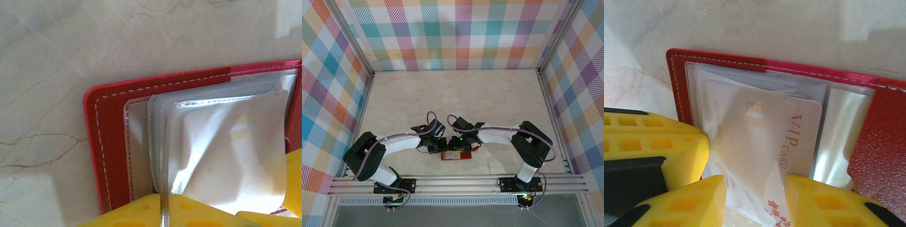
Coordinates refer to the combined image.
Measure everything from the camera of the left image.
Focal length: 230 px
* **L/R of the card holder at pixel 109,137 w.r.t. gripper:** left
